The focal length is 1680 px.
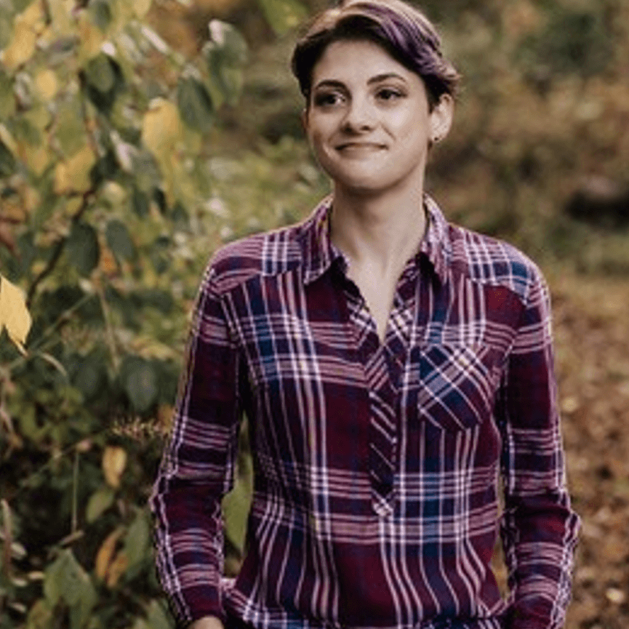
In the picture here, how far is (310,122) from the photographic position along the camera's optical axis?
8.26 ft

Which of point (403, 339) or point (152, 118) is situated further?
point (152, 118)

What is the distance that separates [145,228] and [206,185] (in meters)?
0.25

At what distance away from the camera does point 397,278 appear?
2.52m

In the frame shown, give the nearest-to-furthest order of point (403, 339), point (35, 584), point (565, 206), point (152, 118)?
point (403, 339) → point (152, 118) → point (35, 584) → point (565, 206)

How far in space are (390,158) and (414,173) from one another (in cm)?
8

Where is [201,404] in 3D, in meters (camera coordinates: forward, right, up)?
(2.55, -0.17, -0.14)

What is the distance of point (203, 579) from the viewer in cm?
252

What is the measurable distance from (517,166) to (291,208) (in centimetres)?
855

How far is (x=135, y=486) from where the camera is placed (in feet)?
14.8

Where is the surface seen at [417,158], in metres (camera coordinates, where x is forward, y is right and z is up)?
(2.50, 0.15, 0.23)

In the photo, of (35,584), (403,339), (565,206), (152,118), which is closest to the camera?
(403,339)

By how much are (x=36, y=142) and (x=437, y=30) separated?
165cm

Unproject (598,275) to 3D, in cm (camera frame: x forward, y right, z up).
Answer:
(1207, 204, 28)

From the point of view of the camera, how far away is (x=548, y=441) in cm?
260

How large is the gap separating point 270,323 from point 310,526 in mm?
301

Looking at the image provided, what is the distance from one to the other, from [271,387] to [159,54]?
8.88 feet

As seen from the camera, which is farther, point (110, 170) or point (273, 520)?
point (110, 170)

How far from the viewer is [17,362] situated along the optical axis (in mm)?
3897

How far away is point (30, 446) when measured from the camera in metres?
4.70

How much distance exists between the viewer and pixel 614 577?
6.24 meters

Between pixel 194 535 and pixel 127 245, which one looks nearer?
pixel 194 535

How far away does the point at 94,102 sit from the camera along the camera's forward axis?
158 inches
